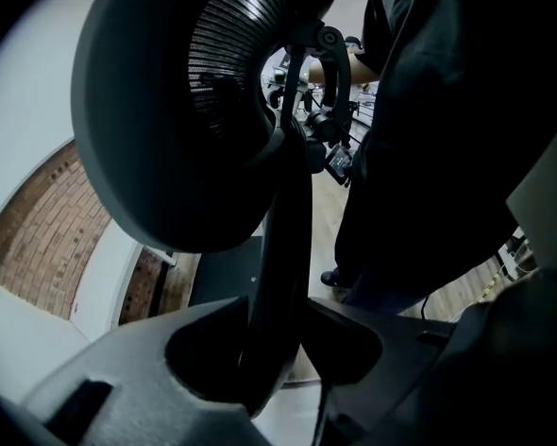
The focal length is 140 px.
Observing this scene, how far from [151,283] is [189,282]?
1.252ft

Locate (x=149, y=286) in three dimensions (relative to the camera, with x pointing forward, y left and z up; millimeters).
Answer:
(984, 1207, -595)

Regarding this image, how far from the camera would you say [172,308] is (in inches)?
39.63

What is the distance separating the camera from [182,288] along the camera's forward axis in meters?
1.137

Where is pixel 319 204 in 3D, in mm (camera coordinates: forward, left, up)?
(1445, -425, 192)

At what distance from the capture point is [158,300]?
1.013 m

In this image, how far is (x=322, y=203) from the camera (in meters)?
1.448

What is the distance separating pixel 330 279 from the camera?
908 mm

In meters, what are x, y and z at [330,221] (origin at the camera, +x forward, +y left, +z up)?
(1.289, -0.488, 0.015)

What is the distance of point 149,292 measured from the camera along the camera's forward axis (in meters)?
0.962

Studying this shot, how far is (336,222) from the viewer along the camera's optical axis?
1.270 metres

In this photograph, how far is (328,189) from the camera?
1.567 m

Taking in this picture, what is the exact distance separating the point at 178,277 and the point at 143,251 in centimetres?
42.9

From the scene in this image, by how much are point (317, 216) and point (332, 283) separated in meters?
0.650

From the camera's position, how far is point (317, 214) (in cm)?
137.4
